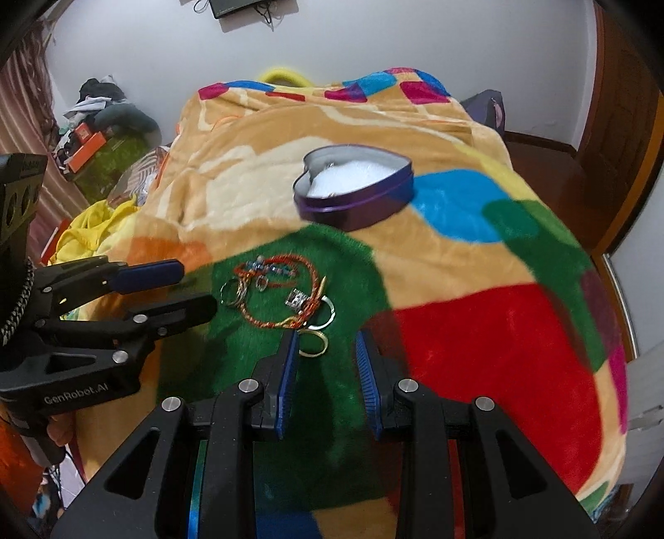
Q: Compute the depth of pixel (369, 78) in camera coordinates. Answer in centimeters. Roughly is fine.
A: ~56 cm.
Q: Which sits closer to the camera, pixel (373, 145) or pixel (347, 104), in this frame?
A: Pixel (373, 145).
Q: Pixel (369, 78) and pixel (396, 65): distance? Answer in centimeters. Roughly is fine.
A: ~73 cm.
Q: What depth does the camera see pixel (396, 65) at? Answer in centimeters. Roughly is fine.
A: ~97 cm.
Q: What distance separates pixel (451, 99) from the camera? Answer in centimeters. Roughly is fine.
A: ~47 cm.
